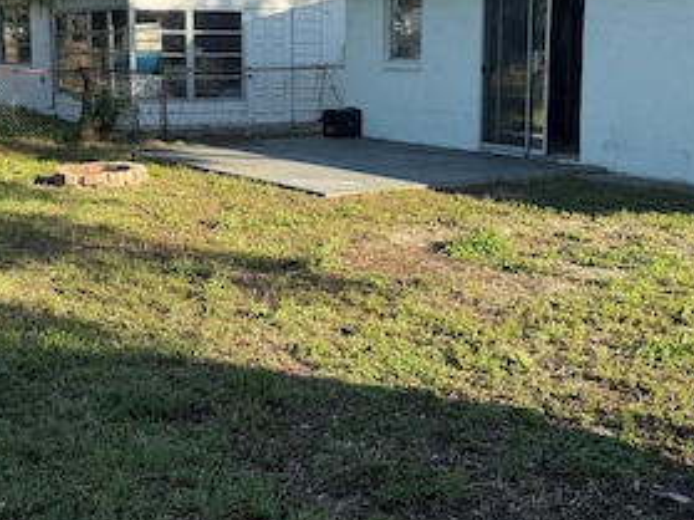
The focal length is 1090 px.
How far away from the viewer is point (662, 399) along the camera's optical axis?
495 cm

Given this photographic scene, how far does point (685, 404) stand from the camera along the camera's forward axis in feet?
16.0

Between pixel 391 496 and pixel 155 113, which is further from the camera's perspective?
pixel 155 113

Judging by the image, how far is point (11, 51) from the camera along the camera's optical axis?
24823 mm

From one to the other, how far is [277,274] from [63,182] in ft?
16.3

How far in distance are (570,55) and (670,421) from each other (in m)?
10.1

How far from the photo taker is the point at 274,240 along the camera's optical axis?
342 inches

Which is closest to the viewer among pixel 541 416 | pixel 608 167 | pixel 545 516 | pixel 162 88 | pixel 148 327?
pixel 545 516

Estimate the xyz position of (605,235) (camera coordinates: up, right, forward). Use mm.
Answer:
(208, 2110, 8911)

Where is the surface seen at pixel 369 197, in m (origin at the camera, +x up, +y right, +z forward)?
(0.63, 0.23, 11.00)

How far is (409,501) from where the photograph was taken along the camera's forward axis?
3904mm

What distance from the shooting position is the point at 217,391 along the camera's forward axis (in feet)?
16.4

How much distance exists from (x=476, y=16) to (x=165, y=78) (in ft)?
19.8

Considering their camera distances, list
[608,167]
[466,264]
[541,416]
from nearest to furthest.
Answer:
[541,416] < [466,264] < [608,167]

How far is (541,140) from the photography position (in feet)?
46.9

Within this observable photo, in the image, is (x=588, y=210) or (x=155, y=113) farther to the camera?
(x=155, y=113)

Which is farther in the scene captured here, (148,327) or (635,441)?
(148,327)

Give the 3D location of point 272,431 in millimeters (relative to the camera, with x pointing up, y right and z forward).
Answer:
(-709, -311, 4559)

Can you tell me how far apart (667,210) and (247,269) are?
452 centimetres

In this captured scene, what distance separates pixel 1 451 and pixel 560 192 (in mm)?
8088

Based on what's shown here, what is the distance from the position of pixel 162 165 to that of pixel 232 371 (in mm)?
8806

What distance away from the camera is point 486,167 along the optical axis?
13.2m

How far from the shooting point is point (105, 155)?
589 inches
